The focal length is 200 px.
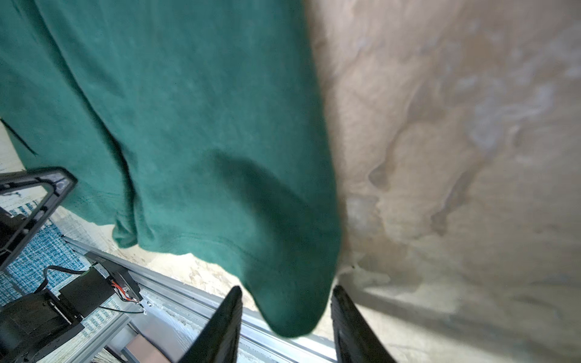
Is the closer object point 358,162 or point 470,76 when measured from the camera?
point 470,76

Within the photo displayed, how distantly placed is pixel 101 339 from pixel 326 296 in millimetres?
842

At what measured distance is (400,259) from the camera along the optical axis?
0.239 ft

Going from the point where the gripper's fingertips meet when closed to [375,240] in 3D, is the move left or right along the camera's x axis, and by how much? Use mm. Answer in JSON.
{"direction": "right", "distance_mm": 33}

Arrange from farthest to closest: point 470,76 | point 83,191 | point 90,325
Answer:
point 90,325 → point 83,191 → point 470,76

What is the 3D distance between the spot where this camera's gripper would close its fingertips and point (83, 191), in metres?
0.178

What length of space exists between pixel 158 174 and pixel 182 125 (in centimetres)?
3.4

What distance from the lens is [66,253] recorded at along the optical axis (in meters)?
0.549

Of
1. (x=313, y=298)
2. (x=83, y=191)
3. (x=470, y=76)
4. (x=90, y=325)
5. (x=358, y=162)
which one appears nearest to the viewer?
(x=470, y=76)

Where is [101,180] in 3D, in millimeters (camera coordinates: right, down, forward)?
(-129, 1, 142)

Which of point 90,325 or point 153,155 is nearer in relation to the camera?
point 153,155

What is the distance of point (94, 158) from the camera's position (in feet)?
0.424

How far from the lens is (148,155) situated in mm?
88

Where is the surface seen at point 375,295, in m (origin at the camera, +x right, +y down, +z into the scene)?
(0.038, 0.047, 0.087)

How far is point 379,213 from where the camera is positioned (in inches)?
2.69

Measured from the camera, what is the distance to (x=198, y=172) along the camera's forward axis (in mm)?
77

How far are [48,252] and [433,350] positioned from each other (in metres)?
0.827

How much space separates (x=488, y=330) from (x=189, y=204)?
0.392 feet

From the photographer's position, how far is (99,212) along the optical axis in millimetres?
172

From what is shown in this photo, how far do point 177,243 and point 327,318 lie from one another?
9.7 cm

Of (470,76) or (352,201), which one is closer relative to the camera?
(470,76)

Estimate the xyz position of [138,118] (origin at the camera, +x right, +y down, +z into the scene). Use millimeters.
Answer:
(-59, -23, 82)

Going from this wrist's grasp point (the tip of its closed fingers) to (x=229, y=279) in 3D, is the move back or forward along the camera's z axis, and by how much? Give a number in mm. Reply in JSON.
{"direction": "forward", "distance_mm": 56}

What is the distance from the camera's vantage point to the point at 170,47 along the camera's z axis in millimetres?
59

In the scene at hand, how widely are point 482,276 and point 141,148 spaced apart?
13.2cm

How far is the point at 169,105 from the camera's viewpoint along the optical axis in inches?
2.72

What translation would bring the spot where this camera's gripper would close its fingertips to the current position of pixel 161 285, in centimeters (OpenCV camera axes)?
(-16.3, 8.0, 17.2)
